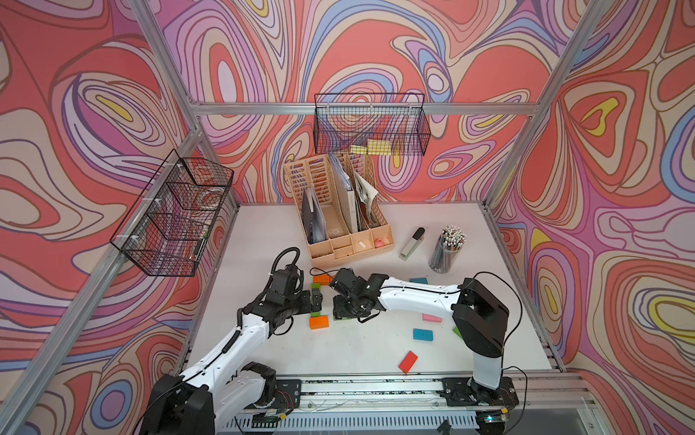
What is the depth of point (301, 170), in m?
1.02
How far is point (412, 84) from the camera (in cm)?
88.2
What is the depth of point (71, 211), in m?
0.53
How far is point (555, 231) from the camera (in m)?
0.87
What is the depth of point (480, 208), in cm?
123.4
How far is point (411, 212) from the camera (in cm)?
121.3
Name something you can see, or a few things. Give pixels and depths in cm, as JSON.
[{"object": "orange block", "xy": [320, 322], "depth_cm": 87.8}, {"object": "red block", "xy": [409, 360], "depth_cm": 80.8}, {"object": "beige plastic file organizer", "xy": [343, 215], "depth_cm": 105.8}, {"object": "teal block", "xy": [426, 335], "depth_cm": 85.1}]
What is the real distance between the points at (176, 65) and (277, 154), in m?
0.41
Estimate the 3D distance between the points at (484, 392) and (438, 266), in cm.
42.3
